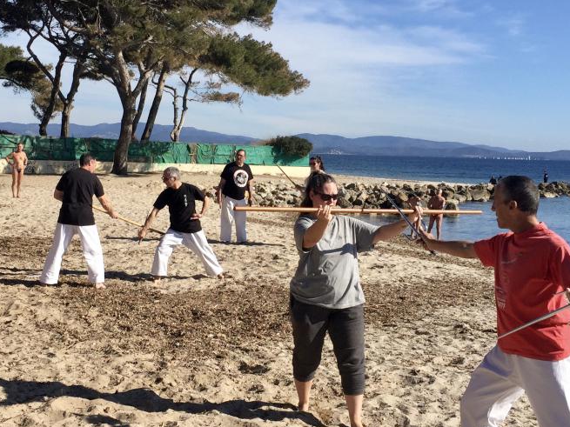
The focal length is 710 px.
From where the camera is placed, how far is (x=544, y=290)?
3905mm

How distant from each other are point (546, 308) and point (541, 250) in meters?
0.31

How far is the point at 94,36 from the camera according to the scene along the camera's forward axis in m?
31.9

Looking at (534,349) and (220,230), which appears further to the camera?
(220,230)

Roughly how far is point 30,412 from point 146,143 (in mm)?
36568

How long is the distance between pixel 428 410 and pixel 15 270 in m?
6.71

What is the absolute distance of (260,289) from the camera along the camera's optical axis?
10.1m

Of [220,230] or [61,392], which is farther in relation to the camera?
[220,230]

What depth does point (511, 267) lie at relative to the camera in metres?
4.03

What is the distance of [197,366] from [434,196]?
11.1 meters

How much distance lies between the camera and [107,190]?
26.4 metres

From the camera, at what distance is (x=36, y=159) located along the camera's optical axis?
3555 centimetres

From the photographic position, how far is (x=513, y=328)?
4001 millimetres

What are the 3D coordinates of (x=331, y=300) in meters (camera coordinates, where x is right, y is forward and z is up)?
(0.31, 4.87, -0.59)

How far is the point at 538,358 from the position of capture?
3.87 metres

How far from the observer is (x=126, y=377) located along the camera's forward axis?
613 centimetres

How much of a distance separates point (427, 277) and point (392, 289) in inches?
55.5

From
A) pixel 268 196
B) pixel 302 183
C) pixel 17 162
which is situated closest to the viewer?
pixel 17 162

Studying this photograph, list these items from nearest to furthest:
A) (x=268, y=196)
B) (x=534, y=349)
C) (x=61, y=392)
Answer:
(x=534, y=349) < (x=61, y=392) < (x=268, y=196)

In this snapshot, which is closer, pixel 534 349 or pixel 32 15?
pixel 534 349

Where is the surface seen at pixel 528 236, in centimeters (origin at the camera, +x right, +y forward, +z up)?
(134, 399, -13)

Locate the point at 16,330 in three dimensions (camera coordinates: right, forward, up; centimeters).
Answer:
(-277, 725, -121)

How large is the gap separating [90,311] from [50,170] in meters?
29.1
